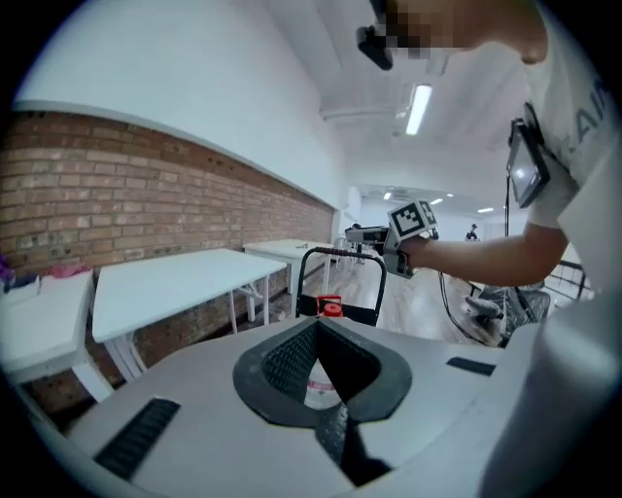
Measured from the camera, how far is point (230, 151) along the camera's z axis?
0.788 m

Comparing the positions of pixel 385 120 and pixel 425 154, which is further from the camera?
pixel 425 154

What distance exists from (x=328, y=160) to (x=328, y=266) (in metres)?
1.957

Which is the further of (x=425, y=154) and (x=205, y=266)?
(x=425, y=154)

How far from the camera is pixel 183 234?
2.375ft

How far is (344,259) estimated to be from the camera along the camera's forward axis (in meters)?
4.393

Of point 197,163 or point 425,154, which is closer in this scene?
point 197,163

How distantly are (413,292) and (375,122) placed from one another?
3.250 m

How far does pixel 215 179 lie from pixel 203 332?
112.8cm

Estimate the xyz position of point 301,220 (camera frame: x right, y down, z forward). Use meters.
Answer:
(-0.167, -0.413, 2.164)

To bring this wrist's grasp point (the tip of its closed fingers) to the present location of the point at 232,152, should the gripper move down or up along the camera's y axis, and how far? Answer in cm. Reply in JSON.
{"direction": "up", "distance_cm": 69.0}

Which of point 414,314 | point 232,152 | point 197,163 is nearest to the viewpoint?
point 197,163

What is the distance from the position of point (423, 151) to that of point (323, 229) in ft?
10.340

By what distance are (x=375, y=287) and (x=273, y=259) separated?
2.022 metres

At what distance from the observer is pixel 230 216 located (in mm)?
1046

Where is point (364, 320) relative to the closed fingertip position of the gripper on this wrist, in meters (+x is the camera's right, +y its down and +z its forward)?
(0.293, 0.367, 0.664)

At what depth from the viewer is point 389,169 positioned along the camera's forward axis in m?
3.076

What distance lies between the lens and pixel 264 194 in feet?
4.465

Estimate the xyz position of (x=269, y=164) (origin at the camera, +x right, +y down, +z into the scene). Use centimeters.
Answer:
(-37.8, -72.7, 115.8)

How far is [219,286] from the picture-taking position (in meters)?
0.451

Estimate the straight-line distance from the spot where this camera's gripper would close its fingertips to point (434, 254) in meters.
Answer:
0.269

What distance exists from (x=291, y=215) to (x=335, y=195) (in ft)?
5.430

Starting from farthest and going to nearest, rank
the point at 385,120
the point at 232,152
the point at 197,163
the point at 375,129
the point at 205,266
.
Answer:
the point at 375,129 > the point at 385,120 > the point at 232,152 > the point at 197,163 > the point at 205,266

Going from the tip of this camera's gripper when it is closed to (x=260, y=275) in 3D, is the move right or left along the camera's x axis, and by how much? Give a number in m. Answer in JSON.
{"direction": "left", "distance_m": 0.234}

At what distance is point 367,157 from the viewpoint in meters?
3.229

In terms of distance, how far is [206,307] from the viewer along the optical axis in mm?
907

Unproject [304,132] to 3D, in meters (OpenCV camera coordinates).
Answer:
(-0.103, -1.434, 1.553)
